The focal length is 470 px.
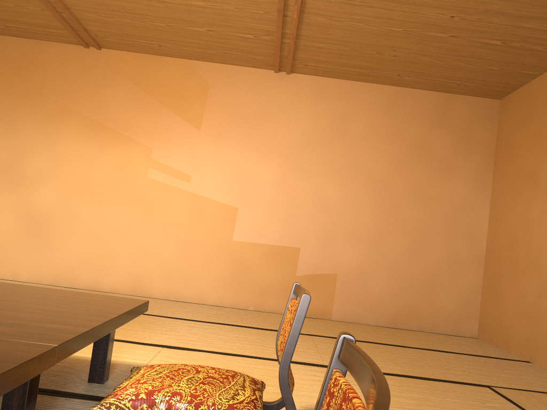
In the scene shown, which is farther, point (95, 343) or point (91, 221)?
point (91, 221)

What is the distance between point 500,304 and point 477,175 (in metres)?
1.35

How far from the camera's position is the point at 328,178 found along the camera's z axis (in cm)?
491

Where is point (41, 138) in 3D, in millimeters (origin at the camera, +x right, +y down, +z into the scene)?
(-2395, -790, 4888)

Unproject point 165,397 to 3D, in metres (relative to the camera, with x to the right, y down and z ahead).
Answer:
(-0.35, 0.60, 1.55)

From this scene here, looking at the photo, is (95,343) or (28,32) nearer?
(95,343)

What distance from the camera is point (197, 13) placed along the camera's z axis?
3.90 metres

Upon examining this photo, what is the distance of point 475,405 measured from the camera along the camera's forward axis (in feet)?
7.99

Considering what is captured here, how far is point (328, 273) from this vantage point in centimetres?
486

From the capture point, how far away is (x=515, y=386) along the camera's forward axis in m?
2.97

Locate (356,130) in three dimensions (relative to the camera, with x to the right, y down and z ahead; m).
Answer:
(0.86, -0.88, 4.95)

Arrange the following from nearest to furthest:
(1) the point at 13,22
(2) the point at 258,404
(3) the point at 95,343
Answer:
(2) the point at 258,404 → (3) the point at 95,343 → (1) the point at 13,22

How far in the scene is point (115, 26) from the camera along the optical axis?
4.37 m

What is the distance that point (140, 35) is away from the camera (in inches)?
177

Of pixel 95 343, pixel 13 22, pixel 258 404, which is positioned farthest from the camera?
pixel 13 22

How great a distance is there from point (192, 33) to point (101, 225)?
82.6 inches

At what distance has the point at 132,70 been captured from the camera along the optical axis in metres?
4.95

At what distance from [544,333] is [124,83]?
4.51 m

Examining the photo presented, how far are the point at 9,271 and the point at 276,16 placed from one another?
3609mm

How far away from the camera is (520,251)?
13.9 ft

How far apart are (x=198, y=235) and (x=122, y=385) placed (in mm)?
3232

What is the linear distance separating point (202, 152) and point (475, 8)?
9.16ft

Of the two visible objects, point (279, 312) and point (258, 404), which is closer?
point (258, 404)
